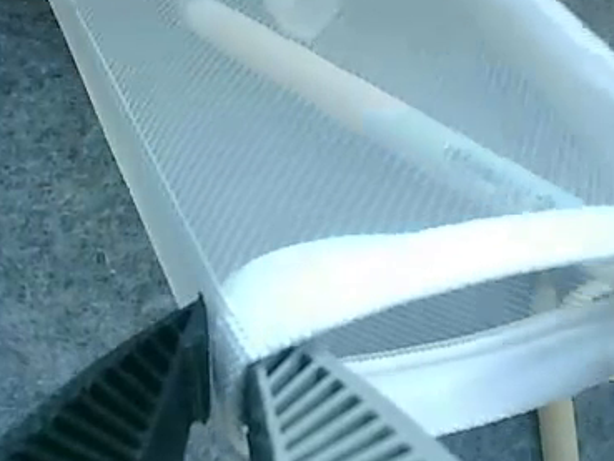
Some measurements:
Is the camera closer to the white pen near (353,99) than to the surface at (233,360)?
Nope
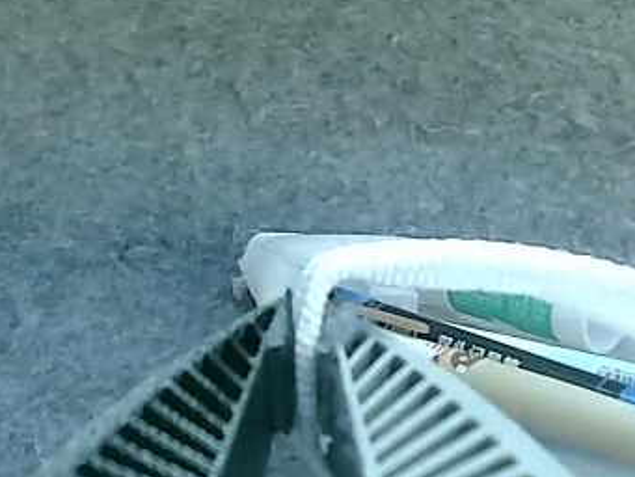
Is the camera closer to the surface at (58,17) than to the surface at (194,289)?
Nope
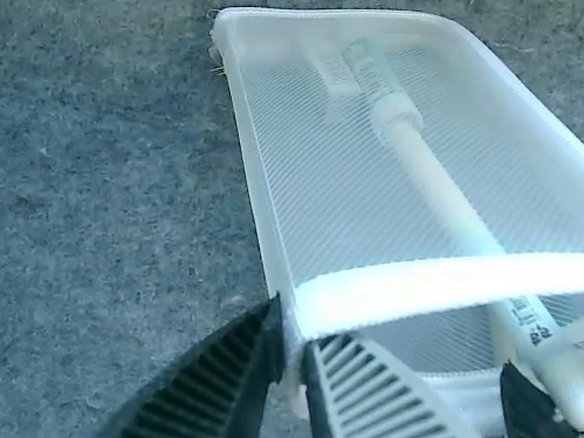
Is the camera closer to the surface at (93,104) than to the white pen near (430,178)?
Nope
